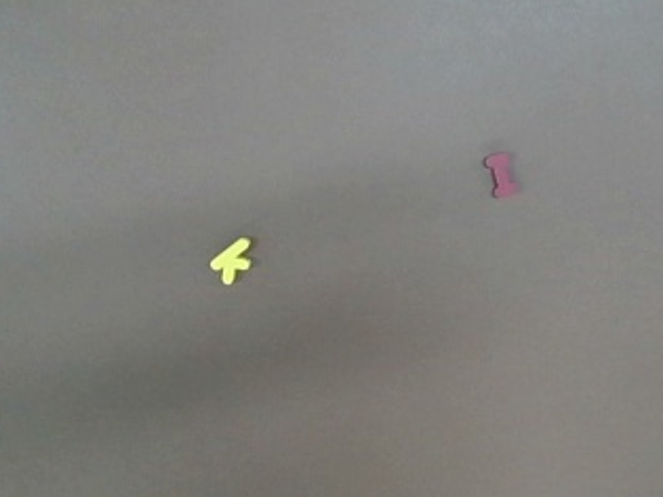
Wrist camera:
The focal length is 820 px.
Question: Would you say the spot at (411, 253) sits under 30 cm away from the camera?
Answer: no

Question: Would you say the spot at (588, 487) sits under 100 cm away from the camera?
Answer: yes

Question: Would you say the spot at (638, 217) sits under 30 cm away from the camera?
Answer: no

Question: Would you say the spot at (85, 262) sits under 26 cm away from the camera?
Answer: no

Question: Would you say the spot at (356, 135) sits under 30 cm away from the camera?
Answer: no

